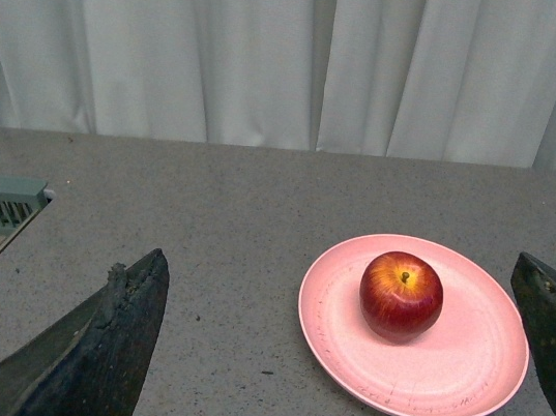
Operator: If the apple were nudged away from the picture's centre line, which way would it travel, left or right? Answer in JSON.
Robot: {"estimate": "right"}
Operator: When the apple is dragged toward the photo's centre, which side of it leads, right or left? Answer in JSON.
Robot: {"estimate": "left"}
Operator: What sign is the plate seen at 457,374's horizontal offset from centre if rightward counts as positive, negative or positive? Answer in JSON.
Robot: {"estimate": "positive"}
